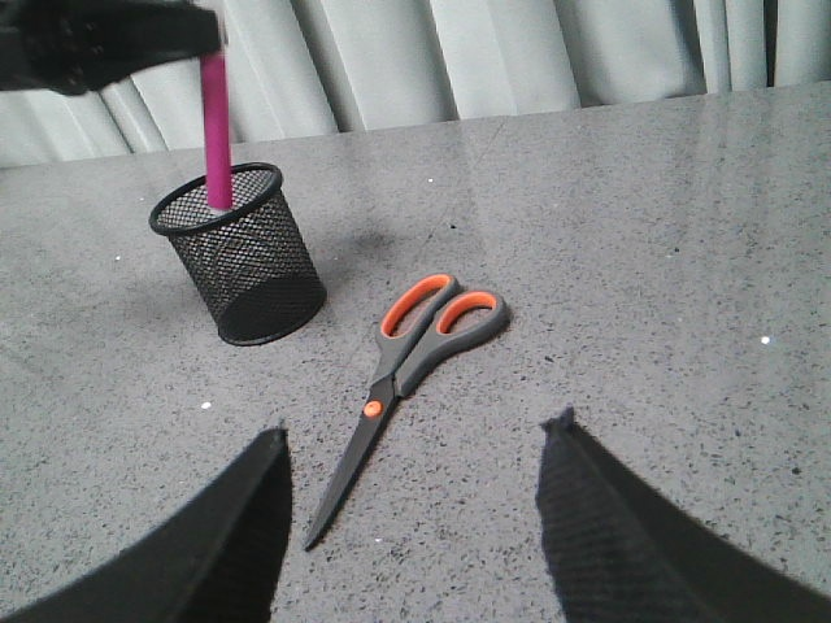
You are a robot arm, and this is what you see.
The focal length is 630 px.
> how far is the hand from the scissors @ (404, 374) at the finger tips
Options: 12.4 cm | 24.6 cm
24.6 cm
